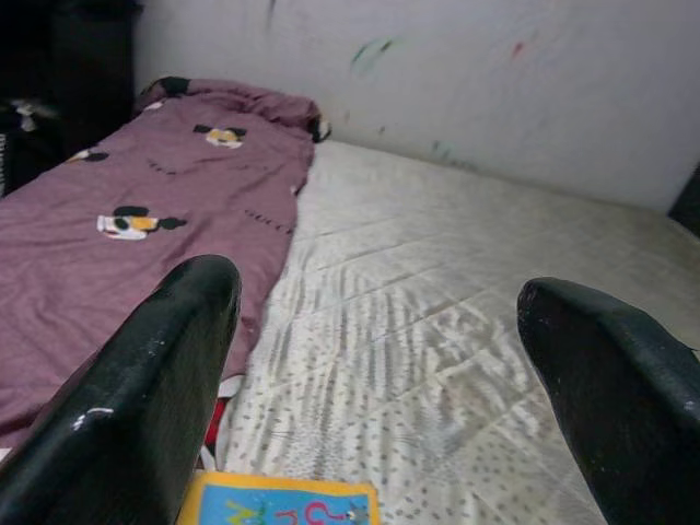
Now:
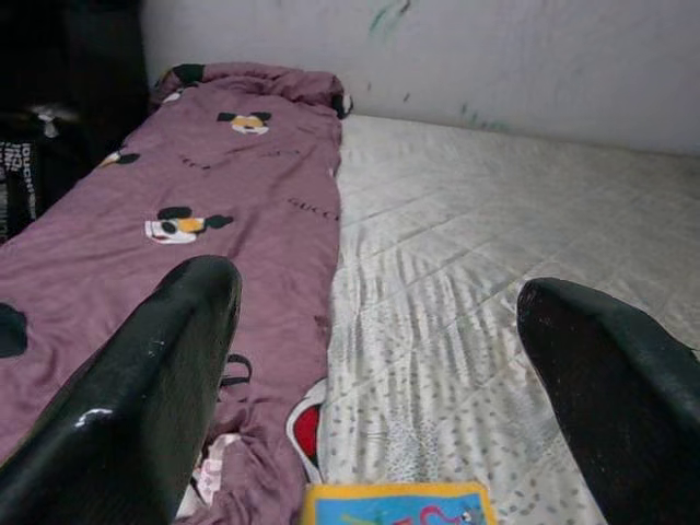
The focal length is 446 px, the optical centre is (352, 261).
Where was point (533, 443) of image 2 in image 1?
[432, 455]
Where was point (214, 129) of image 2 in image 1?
[189, 139]
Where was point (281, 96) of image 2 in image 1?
[260, 116]
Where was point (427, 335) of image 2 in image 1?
[353, 346]
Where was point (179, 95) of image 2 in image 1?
[162, 105]
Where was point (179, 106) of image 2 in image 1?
[159, 115]
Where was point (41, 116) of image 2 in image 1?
[19, 110]
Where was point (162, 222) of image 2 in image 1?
[115, 218]
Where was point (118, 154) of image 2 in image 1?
[88, 152]
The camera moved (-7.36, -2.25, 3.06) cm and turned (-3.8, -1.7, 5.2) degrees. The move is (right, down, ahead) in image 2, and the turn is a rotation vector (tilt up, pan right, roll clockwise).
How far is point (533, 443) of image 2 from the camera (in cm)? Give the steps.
Match in image 1: (432, 455)
Lens distortion: small
Without the rotation = (432, 455) rotated by (3.8, 1.7, -5.2) degrees = (459, 413)
Disparity in x = 459 - 533 = -74 px
Pixels from centre = 459 - 352 = 107 px
Depth = (focal length × move right - pixels from centre × move ahead) / disparity = (446 × (-7.36) - 107 × 3.06) / (-74) = (-3282.56 - 327.42) / (-74) = -3609.98 / (-74) = 48.8 cm
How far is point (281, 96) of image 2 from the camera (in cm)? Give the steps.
Match in image 1: (260, 116)
Lens distortion: small
Without the rotation = (260, 116) rotated by (3.8, 1.7, -5.2) degrees = (257, 92)
Disparity in x = 257 - 281 = -24 px
Pixels from centre = 257 - 352 = -95 px
Depth = (focal length × move right - pixels from centre × move ahead) / disparity = (446 × (-7.36) - (-95) × 3.06) / (-24) = (-3282.56 - (-290.7)) / (-24) = -2991.86 / (-24) = 124.7 cm
